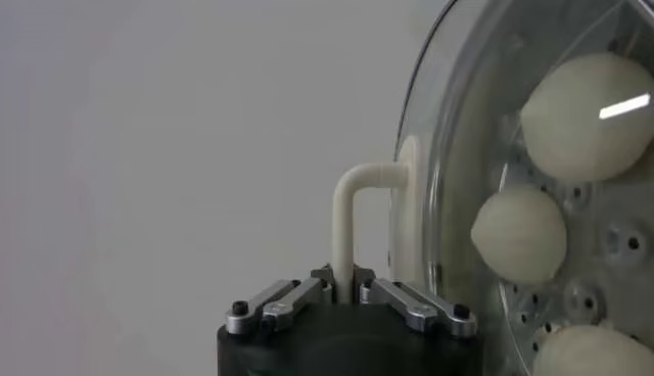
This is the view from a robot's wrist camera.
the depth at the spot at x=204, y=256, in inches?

Somewhere near 20.3 in.

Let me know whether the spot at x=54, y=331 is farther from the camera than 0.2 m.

yep

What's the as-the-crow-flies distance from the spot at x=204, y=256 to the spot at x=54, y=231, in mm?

About 225 mm, straight-line.

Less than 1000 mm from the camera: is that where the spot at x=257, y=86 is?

yep

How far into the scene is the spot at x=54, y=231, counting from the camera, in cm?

I'd estimate 49.9 cm.

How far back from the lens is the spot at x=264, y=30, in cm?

The camera is 54.5 cm from the spot at x=264, y=30.

